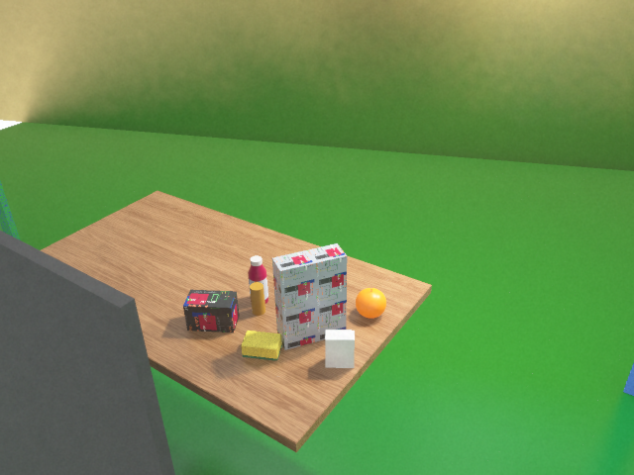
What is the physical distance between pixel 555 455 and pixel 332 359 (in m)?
1.222

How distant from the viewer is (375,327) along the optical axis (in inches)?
56.26

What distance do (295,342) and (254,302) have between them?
168 mm

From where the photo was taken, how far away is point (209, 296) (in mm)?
1414

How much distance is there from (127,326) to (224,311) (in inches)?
29.67

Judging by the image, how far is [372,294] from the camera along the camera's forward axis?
4.681ft

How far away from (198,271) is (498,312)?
166.0 centimetres

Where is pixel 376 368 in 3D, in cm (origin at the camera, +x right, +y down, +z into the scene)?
(25.6, 56.3, 243.2)

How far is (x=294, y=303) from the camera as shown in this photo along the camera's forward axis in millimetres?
1298

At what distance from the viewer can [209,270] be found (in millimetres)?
1654

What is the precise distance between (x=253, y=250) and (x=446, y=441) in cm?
104.8

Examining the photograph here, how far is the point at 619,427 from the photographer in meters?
2.160

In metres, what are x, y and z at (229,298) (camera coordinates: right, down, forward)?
(-0.220, 0.153, 1.405)

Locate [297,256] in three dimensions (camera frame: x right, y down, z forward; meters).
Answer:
(-0.044, 0.044, 1.286)

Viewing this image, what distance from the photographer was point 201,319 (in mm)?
1399

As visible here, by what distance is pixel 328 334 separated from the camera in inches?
50.19

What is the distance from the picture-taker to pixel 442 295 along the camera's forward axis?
2.866m

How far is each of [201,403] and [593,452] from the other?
1.474m
